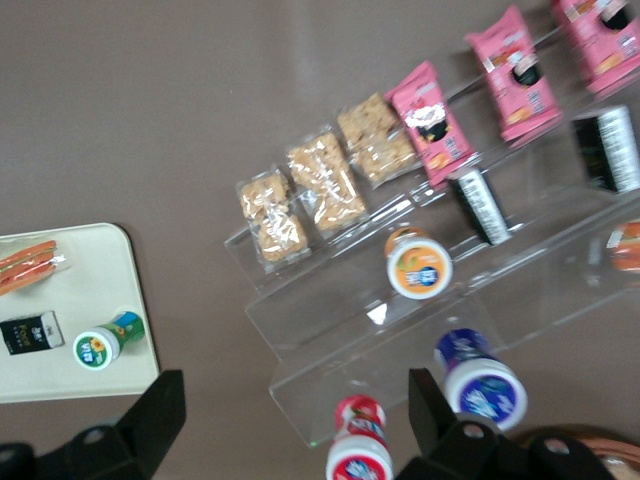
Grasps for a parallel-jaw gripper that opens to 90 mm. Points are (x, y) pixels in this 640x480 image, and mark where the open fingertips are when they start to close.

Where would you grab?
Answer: [[91, 319], [123, 362]]

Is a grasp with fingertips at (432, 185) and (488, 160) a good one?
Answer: Yes

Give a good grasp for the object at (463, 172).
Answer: [[451, 217], [499, 191]]

